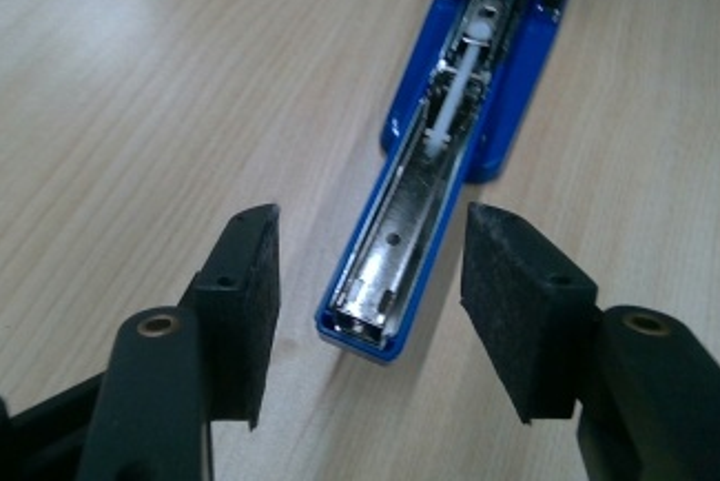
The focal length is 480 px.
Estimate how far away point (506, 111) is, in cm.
18.9
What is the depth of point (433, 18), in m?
0.214
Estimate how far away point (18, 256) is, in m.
0.188
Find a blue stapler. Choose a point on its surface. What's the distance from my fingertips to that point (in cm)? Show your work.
Where the fingertips would meet: at (364, 247), depth ~ 11.4 cm
Blue stapler: at (497, 5), depth ~ 18.7 cm
Ahead = object depth - fingertip depth = 18.7 - 11.4 = 7.3 cm
Right of the fingertips ~ 5.8 cm
Down from the fingertips ~ -8.9 cm
Distance = sqrt(ahead**2 + right**2 + down**2) = sqrt(7.3**2 + 5.8**2 + (-8.9)**2) = 12.9 cm
